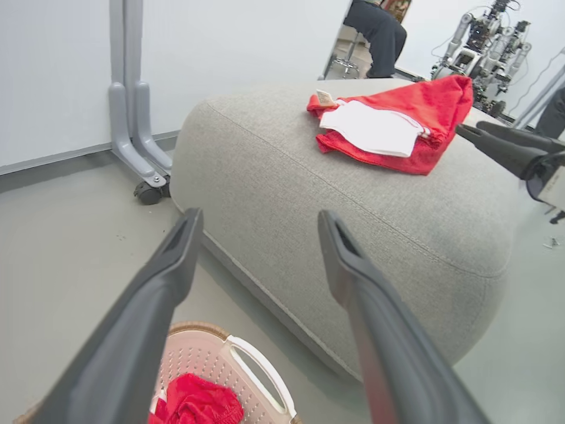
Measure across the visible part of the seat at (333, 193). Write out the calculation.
True size ~ 50.5 cm
Edges: (224, 95), (486, 330)
Size in the image = sqrt((486 - 224)**2 + (330 - 95)**2) = 352 px
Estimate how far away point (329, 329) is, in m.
0.411
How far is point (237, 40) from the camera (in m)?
0.895
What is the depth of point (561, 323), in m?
0.774
